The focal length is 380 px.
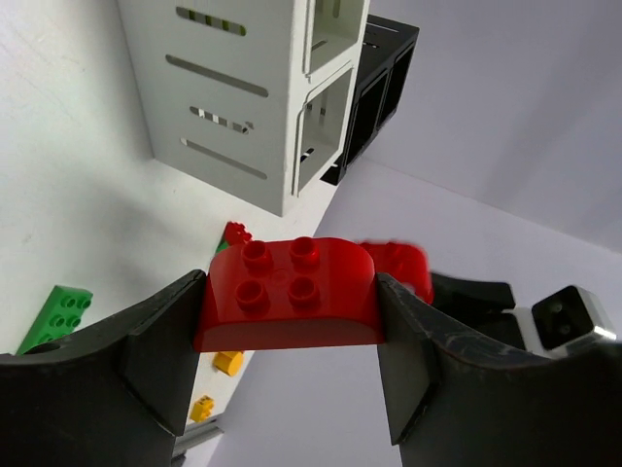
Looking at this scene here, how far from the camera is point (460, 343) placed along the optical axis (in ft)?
0.26

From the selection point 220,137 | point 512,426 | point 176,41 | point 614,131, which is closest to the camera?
point 512,426

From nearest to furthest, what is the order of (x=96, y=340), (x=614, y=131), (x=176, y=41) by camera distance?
(x=96, y=340), (x=176, y=41), (x=614, y=131)

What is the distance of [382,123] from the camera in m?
0.46

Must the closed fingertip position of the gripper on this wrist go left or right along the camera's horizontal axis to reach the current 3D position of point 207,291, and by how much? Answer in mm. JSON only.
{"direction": "left", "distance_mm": 26}

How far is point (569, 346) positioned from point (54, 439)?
30.9cm

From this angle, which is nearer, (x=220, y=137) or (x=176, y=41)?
(x=176, y=41)

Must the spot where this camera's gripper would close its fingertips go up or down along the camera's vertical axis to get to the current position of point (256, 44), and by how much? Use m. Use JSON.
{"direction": "up", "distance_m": 0.121}

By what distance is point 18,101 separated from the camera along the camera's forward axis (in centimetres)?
21.0

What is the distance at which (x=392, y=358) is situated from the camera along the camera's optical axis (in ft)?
0.37

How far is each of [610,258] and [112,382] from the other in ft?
3.50

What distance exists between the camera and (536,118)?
2.031ft

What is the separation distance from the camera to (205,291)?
0.13 metres

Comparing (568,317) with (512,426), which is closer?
(512,426)

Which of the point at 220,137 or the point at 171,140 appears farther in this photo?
the point at 171,140

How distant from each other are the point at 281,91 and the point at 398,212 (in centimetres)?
77.5

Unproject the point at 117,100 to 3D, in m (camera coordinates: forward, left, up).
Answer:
(0.267, 0.132, 0.096)

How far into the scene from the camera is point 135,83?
27.5 cm

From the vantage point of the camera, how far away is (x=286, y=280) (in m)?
0.12

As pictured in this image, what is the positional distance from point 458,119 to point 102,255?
647 mm

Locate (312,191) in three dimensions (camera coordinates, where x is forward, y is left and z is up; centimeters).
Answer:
(75.6, -1.7, 9.1)

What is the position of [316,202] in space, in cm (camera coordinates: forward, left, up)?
(80.9, -2.7, 7.2)

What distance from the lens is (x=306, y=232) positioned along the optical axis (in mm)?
834

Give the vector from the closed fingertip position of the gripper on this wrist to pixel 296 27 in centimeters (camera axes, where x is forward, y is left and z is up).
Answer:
(4.2, -0.2, 12.3)

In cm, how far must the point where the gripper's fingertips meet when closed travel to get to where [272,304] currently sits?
3.6

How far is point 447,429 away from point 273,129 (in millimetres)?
202

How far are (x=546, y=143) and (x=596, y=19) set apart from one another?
9.68 inches
